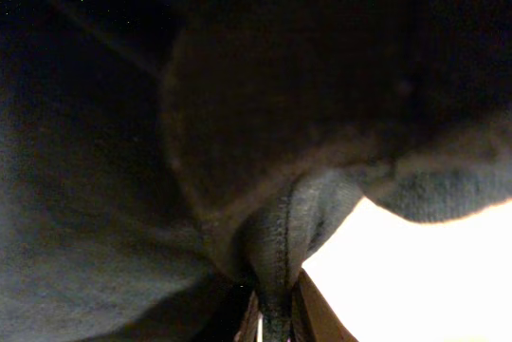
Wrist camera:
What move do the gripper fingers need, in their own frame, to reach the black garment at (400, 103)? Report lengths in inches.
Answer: right: 2.2, up: 1.6, forward: 2.5
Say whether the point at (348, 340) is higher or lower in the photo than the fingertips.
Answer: lower
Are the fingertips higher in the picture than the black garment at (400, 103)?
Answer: no
